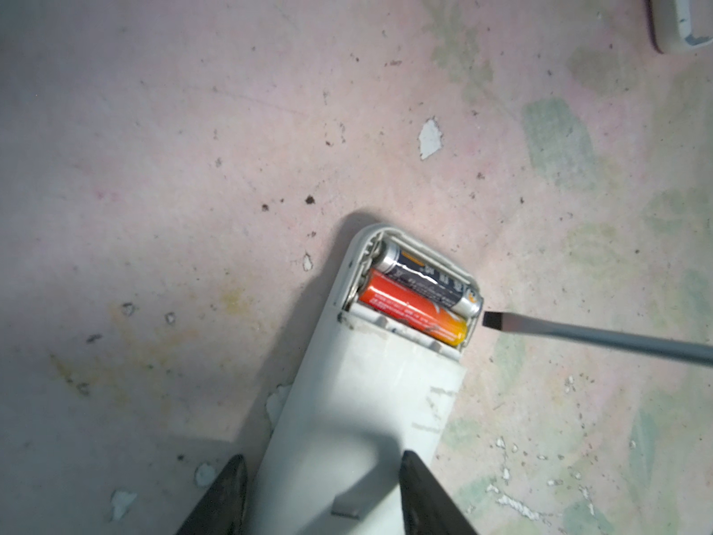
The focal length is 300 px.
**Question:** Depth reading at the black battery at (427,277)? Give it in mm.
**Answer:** 100 mm.

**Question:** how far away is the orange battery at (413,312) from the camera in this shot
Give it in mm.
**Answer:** 98 mm.

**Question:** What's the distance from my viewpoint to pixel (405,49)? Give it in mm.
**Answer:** 108 mm.

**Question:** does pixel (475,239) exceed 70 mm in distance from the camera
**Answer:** Yes.

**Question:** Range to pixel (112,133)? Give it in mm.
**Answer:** 73 mm.

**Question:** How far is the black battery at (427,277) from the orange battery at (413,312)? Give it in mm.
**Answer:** 11 mm.

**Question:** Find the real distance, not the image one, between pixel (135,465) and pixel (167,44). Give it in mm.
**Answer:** 110 mm.

